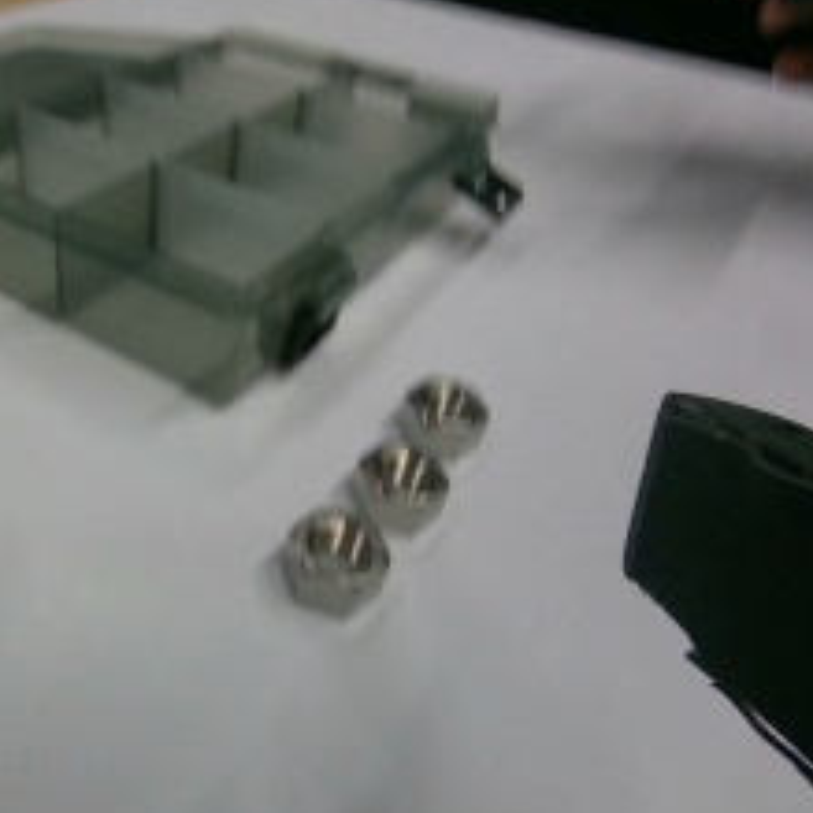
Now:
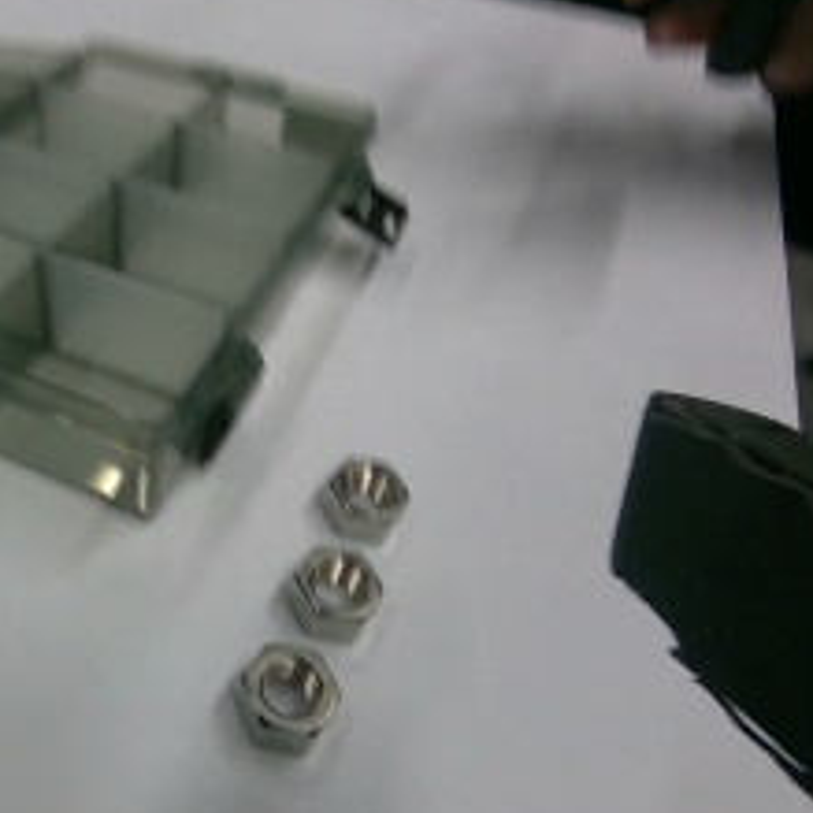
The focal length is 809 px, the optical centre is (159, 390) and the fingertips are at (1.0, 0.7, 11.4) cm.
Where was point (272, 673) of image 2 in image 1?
[321, 529]
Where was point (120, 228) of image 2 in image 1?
[237, 161]
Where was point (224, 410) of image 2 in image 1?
[311, 310]
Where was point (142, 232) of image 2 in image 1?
[258, 168]
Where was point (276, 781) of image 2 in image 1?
[315, 638]
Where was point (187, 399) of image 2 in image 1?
[276, 273]
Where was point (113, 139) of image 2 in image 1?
[241, 95]
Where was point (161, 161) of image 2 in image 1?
[284, 117]
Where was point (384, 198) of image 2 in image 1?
[499, 180]
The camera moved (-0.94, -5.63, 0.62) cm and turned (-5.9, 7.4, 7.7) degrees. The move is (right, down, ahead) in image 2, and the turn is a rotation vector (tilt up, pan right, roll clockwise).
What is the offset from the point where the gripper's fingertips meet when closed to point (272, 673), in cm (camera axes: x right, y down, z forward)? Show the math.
Match in image 1: (321, 529)
Lens distortion: small
Corrected for the turn = (321, 529) rotated by (5.9, -7.4, -7.7) degrees = (225, 428)
Disparity in y = 428 - 673 = -245 px
Pixels from centre = 428 - 390 = 38 px
Depth = (focal length * move down - pixels from centre * move ahead) / disparity = (809 * (-5.63) - 38 * 0.62) / (-245) = (-4554.67 - 23.56) / (-245) = -4578.23 / (-245) = 18.7 cm
Right of the camera = (x - centre x) * depth / focal length = (272 - 159) * 18.7 / 809 = 2.6 cm
Down from the camera = (y - centre y) * depth / focal length = (673 - 390) * 18.7 / 809 = 6.5 cm
From the fingertips = (right, down, depth) - fingertips = (2.6, 6.5, 18.7) - (1.0, 0.7, 11.4) = (1.6, 5.8, 7.3) cm
Between the fingers? no
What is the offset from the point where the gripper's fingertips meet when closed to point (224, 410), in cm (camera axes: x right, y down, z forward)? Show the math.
Match in image 1: (311, 310)
Lens distortion: small
Corrected for the turn = (311, 310) rotated by (5.9, -7.4, -7.7) degrees = (189, 214)
Disparity in y = 214 - 410 = -196 px
Pixels from centre = 214 - 390 = -176 px
Depth = (focal length * move down - pixels from centre * move ahead) / disparity = (809 * (-5.63) - (-176) * 0.62) / (-196) = (-4554.67 - (-109.12)) / (-196) = -4445.55 / (-196) = 22.7 cm
Right of the camera = (x - centre x) * depth / focal length = (224 - 159) * 22.7 / 809 = 1.8 cm
Down from the camera = (y - centre y) * depth / focal length = (410 - 390) * 22.7 / 809 = 0.6 cm
From the fingertips = (right, down, depth) - fingertips = (1.8, 0.6, 22.7) - (1.0, 0.7, 11.4) = (0.8, -0.1, 11.3) cm
Between the fingers? no
